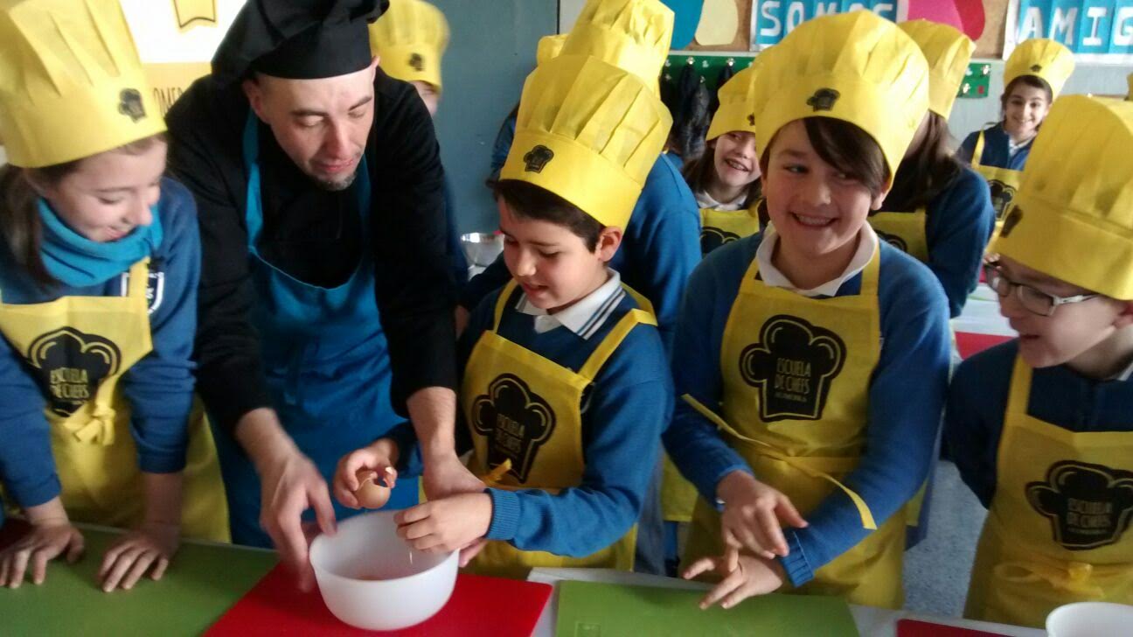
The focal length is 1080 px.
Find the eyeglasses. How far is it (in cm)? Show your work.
Pixel: (1028, 292)
Edges: (983, 276), (1098, 296)
Size in pixels = √((1098 − 983)² + (296 − 276)²) = 117 px
True size ≈ 14.1 cm
Depth = focal length × true size ÷ size in pixels = 1080 × 14.1 ÷ 117 = 130.2 cm
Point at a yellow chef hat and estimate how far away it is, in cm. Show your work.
Pixel: (845, 80)
Edges: (759, 75), (927, 87)
Size in pixels = √((927 − 759)² + (87 − 75)²) = 168 px
True size ≈ 22.9 cm
Depth = focal length × true size ÷ size in pixels = 1080 × 22.9 ÷ 168 = 147.2 cm
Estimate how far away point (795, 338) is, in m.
1.512
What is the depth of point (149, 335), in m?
1.427
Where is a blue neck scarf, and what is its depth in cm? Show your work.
Pixel: (90, 253)
Edges: (40, 250), (156, 248)
Size in pixels = √((156 − 40)² + (250 − 248)²) = 116 px
True size ≈ 14.5 cm
Depth = focal length × true size ÷ size in pixels = 1080 × 14.5 ÷ 116 = 135.0 cm
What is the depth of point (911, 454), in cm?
141.3
